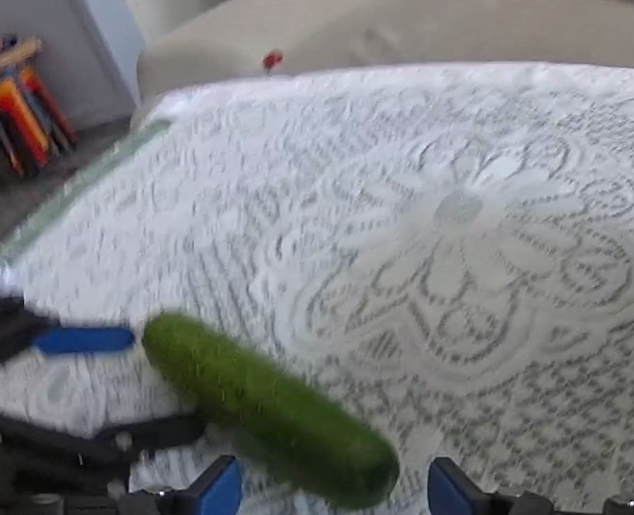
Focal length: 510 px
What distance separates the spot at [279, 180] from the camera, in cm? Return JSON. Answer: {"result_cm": 41.3}
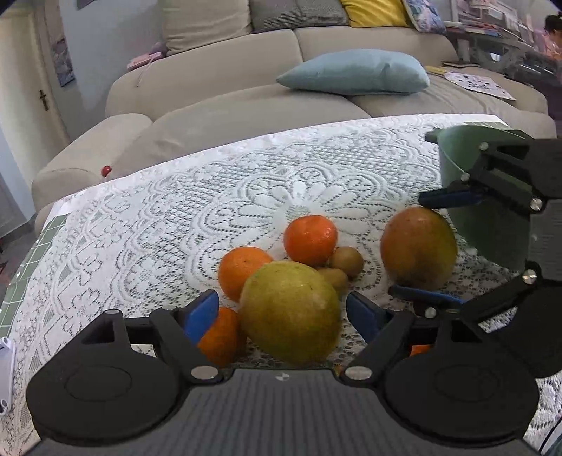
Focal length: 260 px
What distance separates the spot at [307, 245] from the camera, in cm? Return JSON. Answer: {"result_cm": 20.6}
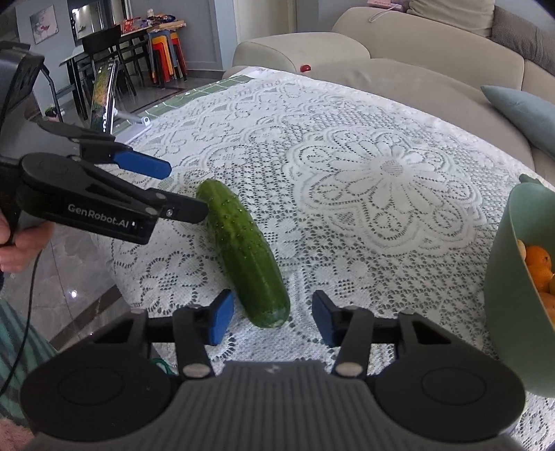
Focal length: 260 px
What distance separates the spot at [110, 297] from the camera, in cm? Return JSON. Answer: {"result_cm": 64.1}
